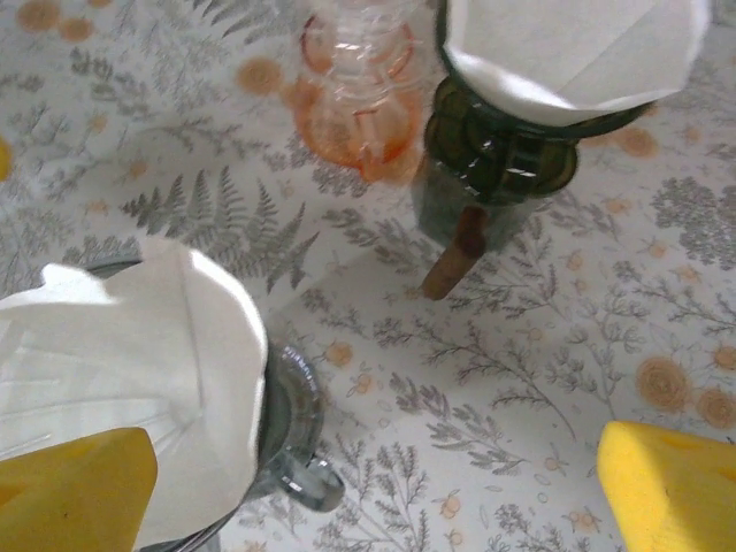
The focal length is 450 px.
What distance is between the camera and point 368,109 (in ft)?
0.976

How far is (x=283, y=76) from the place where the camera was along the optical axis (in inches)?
15.51

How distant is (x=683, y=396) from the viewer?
1.055 feet

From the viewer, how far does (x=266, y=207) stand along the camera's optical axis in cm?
35.7

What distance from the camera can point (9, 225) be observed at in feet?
1.139

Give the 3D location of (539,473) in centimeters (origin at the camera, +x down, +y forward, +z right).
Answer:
(13.5, 30.4, 11.5)

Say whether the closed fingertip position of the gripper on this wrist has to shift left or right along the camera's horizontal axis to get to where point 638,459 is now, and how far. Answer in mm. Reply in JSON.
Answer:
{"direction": "right", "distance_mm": 48}

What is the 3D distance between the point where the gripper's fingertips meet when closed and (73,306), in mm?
119

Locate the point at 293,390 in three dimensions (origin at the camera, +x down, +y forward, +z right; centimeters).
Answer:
(7.9, 31.0, -5.4)

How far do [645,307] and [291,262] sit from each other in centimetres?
27.3

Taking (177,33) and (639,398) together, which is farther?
(177,33)

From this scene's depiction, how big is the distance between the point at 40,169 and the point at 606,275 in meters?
0.461

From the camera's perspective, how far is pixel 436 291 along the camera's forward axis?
0.997 ft

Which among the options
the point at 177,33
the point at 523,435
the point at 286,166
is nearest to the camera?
the point at 523,435

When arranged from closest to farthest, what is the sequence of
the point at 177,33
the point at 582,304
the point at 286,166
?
the point at 582,304
the point at 286,166
the point at 177,33

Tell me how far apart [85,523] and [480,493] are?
277mm

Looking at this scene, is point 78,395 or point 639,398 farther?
point 639,398

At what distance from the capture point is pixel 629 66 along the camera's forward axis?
0.648 feet

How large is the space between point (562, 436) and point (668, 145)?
0.265 metres

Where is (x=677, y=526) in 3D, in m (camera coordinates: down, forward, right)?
(0.041, 0.072, 0.050)

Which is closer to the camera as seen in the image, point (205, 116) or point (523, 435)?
point (523, 435)

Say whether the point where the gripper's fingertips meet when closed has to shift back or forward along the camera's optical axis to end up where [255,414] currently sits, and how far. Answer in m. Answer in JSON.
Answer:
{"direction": "forward", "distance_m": 0.047}

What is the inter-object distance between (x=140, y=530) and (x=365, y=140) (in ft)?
0.786

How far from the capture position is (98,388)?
18.2 cm

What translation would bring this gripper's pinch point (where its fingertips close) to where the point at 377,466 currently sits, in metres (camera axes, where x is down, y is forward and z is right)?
(0.094, 0.210, 0.003)

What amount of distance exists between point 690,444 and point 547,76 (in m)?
0.209

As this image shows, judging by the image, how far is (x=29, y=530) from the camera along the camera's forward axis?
6.2 centimetres
